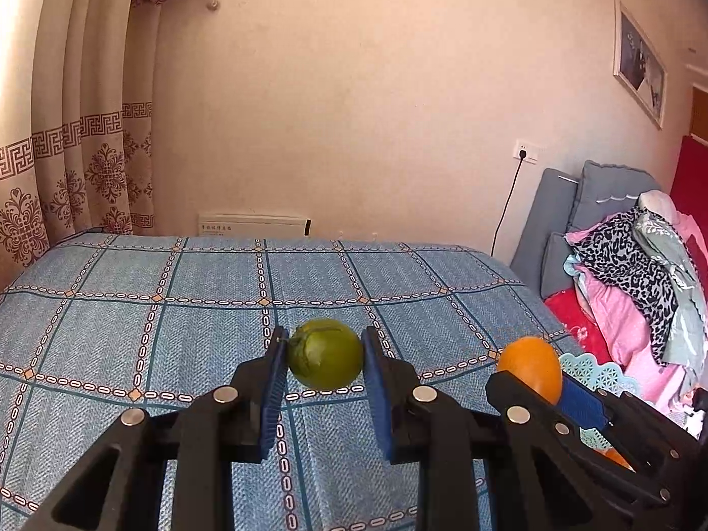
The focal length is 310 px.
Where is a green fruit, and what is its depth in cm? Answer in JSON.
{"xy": [324, 352], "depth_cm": 10.7}
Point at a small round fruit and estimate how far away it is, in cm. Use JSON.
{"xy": [529, 357], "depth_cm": 11.8}
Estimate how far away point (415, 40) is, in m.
0.875
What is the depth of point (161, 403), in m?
0.218
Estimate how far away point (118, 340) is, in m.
0.259
